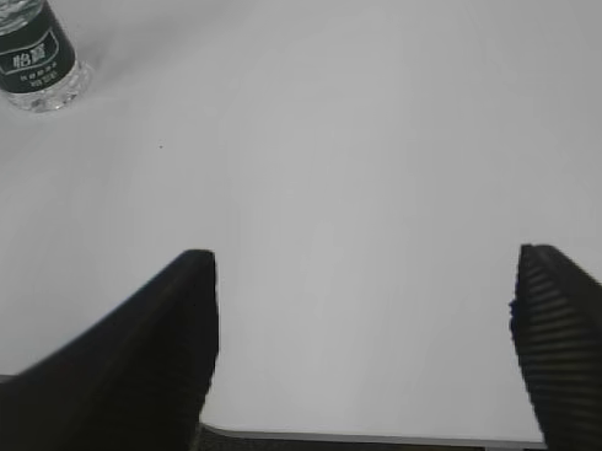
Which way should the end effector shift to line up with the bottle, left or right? left
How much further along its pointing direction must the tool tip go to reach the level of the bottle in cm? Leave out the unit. 28.7
